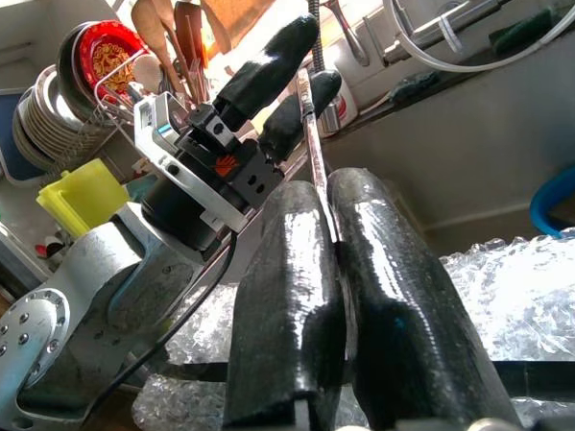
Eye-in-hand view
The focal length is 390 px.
distance from camera to the point at <165, 232>:
22.1 cm
camera depth of the point at <400, 36>:
50.5 cm
the point at <358, 217> camera depth:
7.0 cm
the point at <211, 16> distance from viewpoint:
68.1 cm
